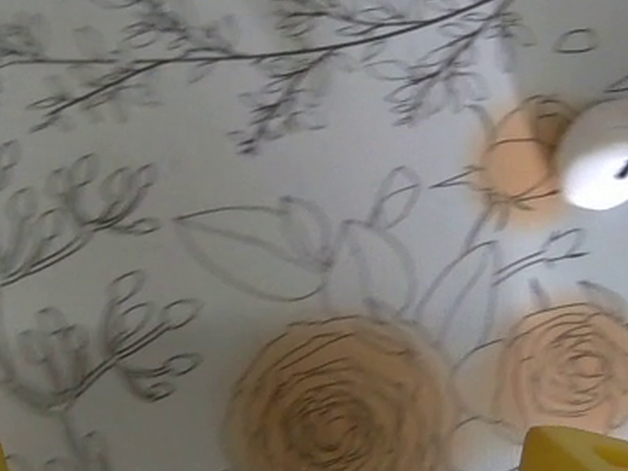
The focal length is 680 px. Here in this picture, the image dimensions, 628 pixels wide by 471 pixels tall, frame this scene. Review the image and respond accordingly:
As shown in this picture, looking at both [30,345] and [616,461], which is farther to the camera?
[30,345]

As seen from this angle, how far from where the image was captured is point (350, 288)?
0.374ft

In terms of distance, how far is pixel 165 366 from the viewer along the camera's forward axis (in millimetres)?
110

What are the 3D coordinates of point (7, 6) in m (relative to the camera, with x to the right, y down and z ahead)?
(-0.047, -0.036, 0.100)

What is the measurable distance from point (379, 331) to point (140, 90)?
0.183 feet

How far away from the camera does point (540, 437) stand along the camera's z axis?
9.2 centimetres

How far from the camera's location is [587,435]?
90 mm

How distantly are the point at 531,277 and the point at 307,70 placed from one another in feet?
0.171

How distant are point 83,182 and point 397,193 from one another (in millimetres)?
51

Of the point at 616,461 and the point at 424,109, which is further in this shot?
the point at 424,109

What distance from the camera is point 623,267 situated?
4.80 inches

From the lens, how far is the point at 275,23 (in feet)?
0.351

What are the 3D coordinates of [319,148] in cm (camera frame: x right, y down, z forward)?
(0.1, -1.4, 11.0)

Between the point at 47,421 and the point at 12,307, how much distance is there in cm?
2.0

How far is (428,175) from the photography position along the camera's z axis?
0.114m

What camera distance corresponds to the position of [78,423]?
4.27 inches

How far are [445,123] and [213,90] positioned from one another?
3.9 centimetres

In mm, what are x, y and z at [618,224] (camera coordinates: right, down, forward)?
(52, -2, 121)

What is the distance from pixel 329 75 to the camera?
0.109m

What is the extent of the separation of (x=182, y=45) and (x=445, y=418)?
7.6cm
